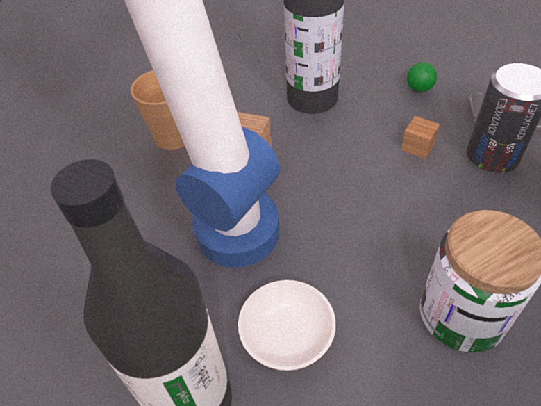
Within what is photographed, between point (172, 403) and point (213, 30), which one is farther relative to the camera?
point (213, 30)

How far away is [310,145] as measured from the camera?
26.84 inches

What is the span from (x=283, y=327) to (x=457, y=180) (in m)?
0.29

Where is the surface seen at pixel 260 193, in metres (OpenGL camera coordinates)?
(-0.010, 0.010, -0.513)

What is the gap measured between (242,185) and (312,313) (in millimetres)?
149

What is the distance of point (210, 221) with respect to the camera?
51.6 centimetres

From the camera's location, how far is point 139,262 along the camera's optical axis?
0.28m

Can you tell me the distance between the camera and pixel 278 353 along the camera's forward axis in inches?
19.26

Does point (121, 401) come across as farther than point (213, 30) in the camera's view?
No

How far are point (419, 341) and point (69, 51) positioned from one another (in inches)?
28.91

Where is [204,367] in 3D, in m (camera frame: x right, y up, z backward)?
(-0.048, -0.119, -0.363)

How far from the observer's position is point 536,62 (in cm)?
77.4

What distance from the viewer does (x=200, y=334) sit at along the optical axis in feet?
1.10

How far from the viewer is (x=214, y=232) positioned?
0.55 m

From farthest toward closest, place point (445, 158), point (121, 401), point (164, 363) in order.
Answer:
point (445, 158) > point (121, 401) > point (164, 363)

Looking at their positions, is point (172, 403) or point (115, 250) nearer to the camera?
point (115, 250)

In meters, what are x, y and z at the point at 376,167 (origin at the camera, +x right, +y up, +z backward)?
(0.138, 0.046, -0.649)

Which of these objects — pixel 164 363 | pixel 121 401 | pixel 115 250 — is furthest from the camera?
pixel 121 401

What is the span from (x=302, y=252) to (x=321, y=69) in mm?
255

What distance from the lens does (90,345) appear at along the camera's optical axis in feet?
1.67

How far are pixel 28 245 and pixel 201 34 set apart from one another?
35.9 cm

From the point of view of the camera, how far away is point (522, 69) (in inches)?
22.33

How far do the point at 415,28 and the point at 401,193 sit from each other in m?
0.38
